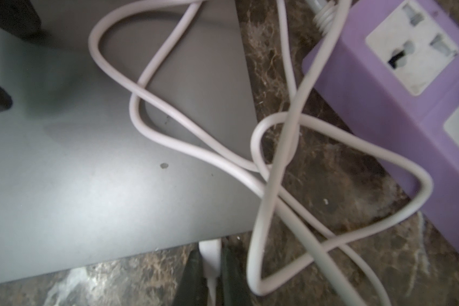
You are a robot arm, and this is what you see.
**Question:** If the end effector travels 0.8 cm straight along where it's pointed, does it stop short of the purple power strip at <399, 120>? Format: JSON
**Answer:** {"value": true}

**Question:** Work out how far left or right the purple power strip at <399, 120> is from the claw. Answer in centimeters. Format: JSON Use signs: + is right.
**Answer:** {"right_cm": 8.6}

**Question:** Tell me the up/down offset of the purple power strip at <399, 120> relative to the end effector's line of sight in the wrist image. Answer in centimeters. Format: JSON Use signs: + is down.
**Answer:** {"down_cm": -6.4}

